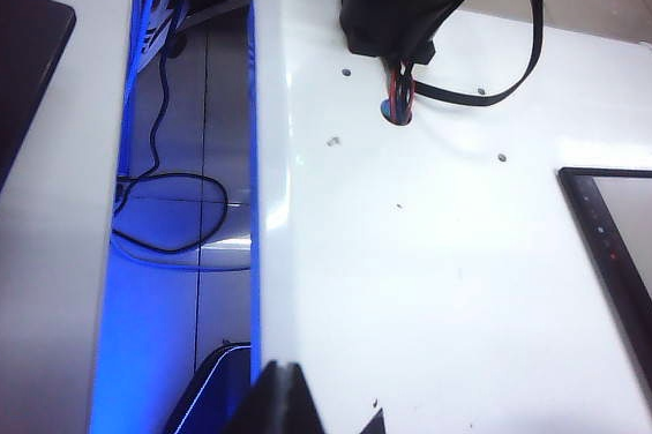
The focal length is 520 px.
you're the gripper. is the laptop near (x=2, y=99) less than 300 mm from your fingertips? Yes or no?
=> yes
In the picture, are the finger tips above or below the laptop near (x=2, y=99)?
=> below
